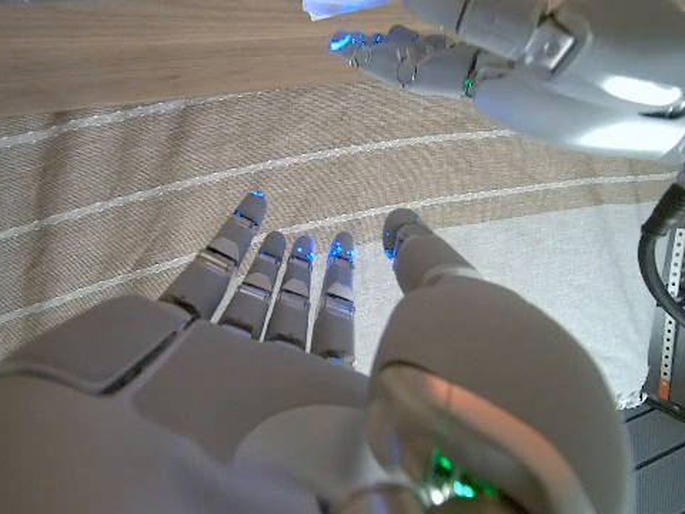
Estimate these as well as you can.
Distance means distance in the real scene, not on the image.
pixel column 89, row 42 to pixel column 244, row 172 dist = 258 millimetres.
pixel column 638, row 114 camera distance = 171 millimetres.
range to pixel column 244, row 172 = 518 millimetres.
